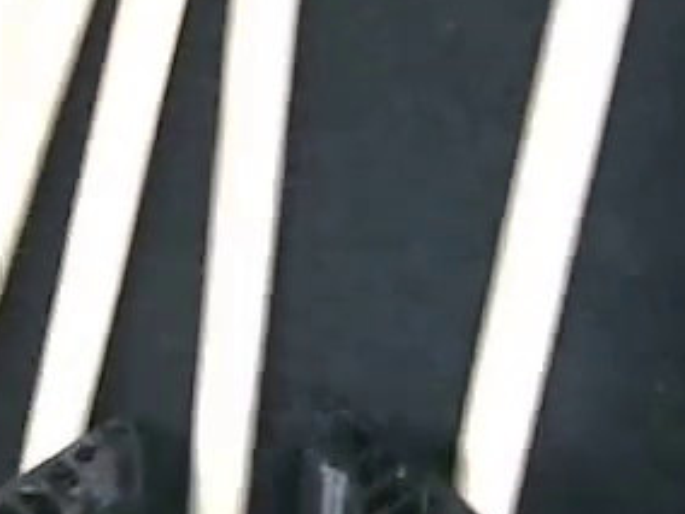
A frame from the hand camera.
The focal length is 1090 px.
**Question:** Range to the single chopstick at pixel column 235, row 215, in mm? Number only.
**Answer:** 124

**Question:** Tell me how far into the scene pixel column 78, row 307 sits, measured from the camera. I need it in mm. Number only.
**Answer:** 125

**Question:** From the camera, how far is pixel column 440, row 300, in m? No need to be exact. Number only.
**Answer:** 0.13

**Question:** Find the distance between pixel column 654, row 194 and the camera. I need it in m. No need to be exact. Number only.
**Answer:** 0.13

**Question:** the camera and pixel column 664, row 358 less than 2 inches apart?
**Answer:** no

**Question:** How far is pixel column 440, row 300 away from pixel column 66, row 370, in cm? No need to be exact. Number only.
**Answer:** 4

